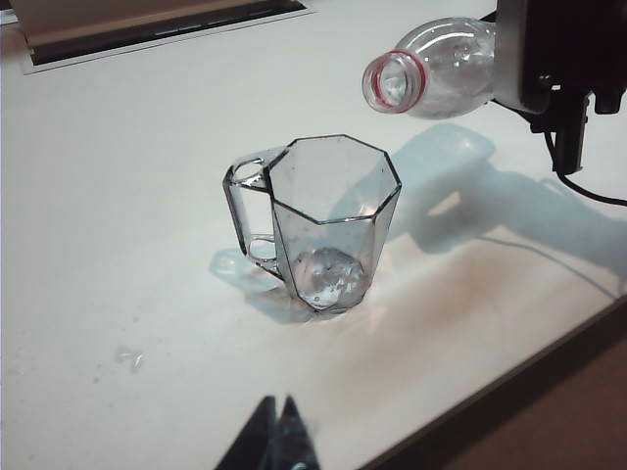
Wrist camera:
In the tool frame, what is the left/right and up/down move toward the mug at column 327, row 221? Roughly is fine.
Right by 1 cm, then down by 3 cm.
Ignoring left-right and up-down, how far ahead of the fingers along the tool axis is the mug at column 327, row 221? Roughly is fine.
Around 15 cm.
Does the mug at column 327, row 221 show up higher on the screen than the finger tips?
Yes.
